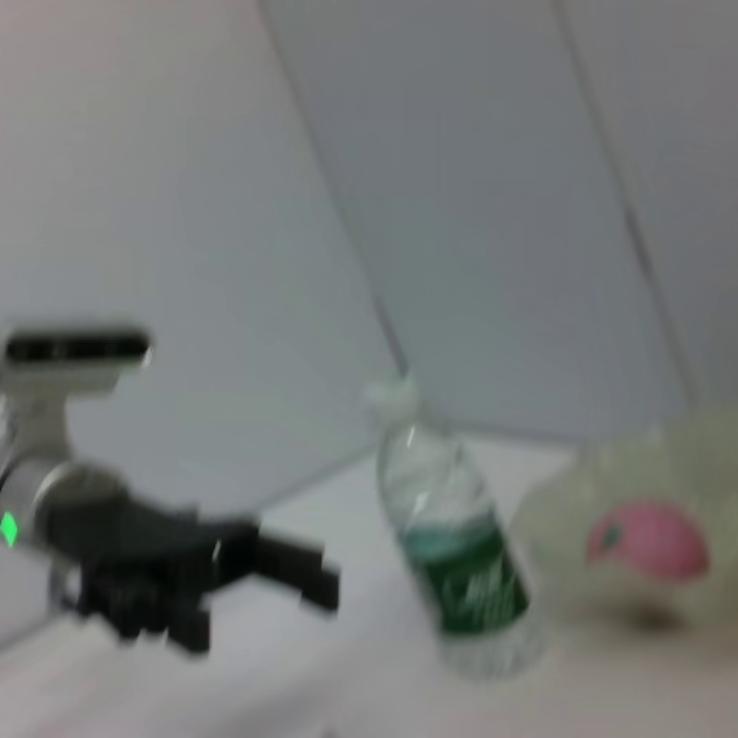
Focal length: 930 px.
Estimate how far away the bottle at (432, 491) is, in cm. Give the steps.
Physical size ≈ 17.8 cm
Endpoints: (390, 385), (507, 676)
Apparent size = √((507 − 390)² + (676 − 385)²) = 314 px
Depth = focal length × physical size ÷ apparent size = 930 × 17.8 ÷ 314 = 52.7 cm
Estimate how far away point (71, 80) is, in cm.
88.9
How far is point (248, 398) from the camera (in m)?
0.972
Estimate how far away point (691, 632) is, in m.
0.501
